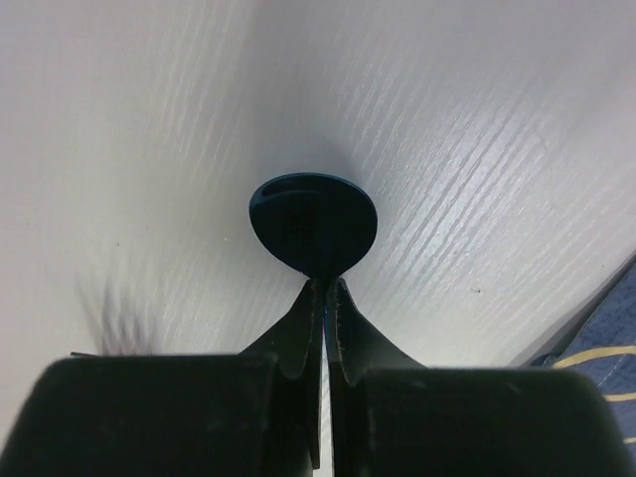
Tell me how far into the scene the surface at (391, 304) sits, measured from the camera. (Unit: cm)
Answer: 15.0 cm or so.
Tell me how far into the scene the surface at (285, 288) sits, measured from the camera. (Unit: cm)
Answer: 14.9 cm or so.
Tell me how far into the scene the surface at (18, 230) sits, measured from the camera. (Unit: cm)
Answer: 14.0 cm or so.
Tell me how far into the scene the surface at (24, 70) sits, measured from the camera. (Unit: cm)
Answer: 11.1 cm or so.
Tell me how far into the scene the surface at (606, 259) sits, measured from the camera. (Unit: cm)
Answer: 13.5 cm or so.
Tell me how far into the scene the surface at (374, 431) sits, measured from the camera. (Unit: cm)
Answer: 3.0 cm or so.
